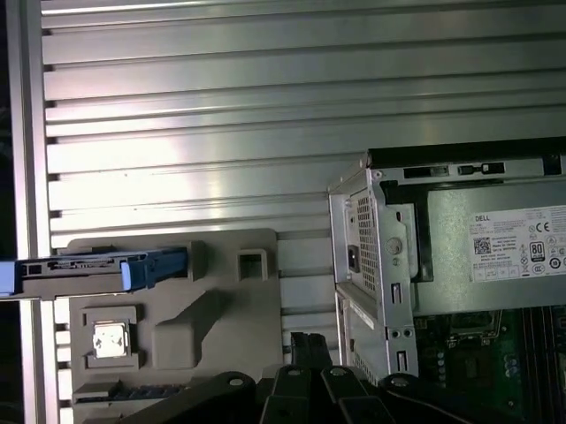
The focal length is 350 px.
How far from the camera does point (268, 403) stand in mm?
91

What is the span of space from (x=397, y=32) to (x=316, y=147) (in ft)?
0.514

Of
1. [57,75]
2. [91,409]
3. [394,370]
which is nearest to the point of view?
[394,370]

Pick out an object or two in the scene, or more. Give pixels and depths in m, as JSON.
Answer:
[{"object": "disk", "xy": [84, 266], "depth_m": 0.215}, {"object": "small square processor chip", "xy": [110, 340], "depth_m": 0.345}, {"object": "grey power supply", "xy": [495, 265], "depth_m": 0.213}, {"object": "open computer case", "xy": [376, 265], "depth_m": 0.205}, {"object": "grey fixture plate", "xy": [260, 309], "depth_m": 0.363}]

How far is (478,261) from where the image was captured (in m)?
0.213

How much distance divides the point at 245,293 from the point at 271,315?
35mm

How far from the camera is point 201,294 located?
36.1cm

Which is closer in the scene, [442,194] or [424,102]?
[442,194]

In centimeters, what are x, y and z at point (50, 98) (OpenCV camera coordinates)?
(-25.0, -12.7, 37.3)

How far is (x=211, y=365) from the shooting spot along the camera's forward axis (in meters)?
0.359

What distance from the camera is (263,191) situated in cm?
37.2

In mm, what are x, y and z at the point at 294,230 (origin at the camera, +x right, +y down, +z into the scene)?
(12, 15, 371)

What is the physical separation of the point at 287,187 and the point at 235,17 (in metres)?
0.196

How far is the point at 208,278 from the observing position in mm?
363

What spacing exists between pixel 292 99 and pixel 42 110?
26.9 cm

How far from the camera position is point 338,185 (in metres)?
0.313

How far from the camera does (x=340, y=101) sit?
377 millimetres

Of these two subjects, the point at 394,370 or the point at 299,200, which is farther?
the point at 299,200
